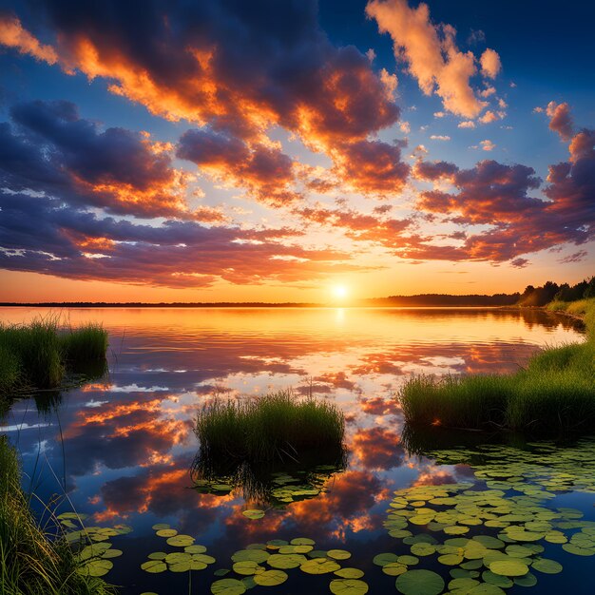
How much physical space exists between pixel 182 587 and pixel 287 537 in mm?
1890

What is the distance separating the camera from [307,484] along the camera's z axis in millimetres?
9609

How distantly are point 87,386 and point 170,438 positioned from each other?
1137cm

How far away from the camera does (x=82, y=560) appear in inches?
226

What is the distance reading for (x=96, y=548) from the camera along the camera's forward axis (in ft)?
22.0

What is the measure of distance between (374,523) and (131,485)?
5599 mm

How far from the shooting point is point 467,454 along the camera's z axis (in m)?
11.5

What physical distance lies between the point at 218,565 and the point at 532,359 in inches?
789

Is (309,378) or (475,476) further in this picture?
(309,378)

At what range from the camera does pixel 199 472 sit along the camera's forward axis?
10633 mm

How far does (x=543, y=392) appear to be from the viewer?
13.9 m

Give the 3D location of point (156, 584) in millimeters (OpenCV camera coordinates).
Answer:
(-1938, 3935, 5922)

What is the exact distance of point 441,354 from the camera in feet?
108

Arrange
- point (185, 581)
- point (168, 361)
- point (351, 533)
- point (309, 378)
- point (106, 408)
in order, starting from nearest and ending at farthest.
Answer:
point (185, 581) < point (351, 533) < point (106, 408) < point (309, 378) < point (168, 361)

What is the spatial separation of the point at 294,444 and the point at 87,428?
7750 millimetres

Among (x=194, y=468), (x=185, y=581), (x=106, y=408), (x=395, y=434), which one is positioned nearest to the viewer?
(x=185, y=581)

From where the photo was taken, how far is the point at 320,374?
24.9 meters

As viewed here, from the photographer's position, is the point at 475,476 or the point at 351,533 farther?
the point at 475,476

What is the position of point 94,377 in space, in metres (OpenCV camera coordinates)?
(-11.82, 4.68, 25.12)

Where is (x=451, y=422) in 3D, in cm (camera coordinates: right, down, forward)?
(522, 422, 1458)

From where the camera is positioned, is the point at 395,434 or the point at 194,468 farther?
the point at 395,434

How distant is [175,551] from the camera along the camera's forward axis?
680cm

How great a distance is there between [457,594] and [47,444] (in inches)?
485
